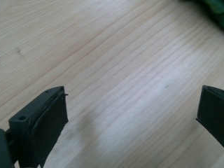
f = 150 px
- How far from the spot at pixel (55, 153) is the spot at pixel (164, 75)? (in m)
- ~0.106 metres
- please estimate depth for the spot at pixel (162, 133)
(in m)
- ~0.111 metres
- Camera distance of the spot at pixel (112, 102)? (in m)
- ~0.124 metres
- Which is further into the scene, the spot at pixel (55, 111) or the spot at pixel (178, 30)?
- The spot at pixel (178, 30)
